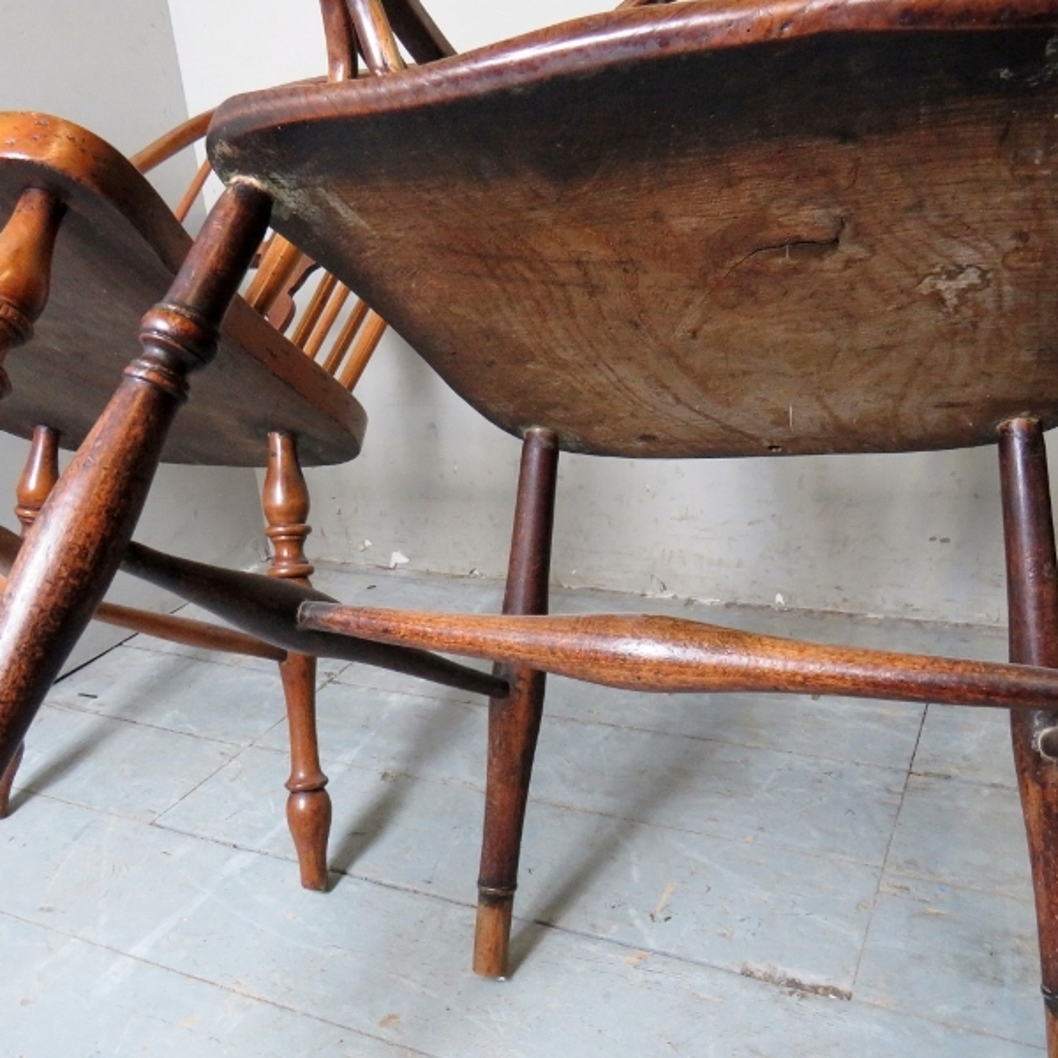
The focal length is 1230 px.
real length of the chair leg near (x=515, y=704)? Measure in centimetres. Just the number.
37.5
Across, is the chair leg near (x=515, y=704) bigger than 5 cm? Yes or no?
no
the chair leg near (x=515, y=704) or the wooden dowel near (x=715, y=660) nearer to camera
wooden dowel
